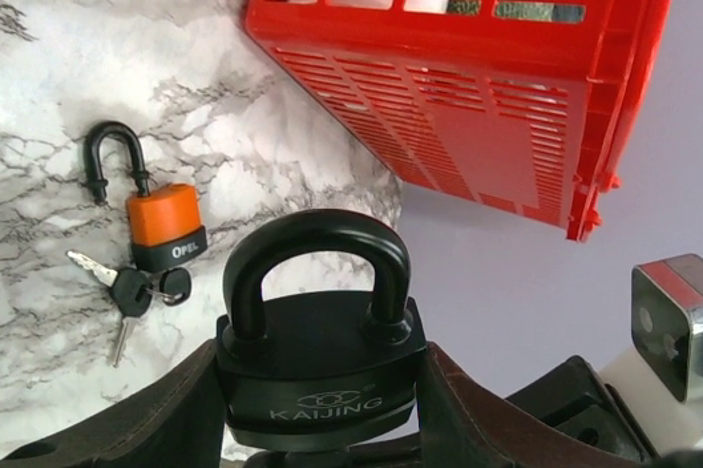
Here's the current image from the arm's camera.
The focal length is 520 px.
Is the part of the red basket seen at <497, 109> lost if only the left half of the frame is kept? Answer: yes
The red basket seen at <497, 109> would end up on which side, left or right, if the picture were turned through 360°? Answer: right
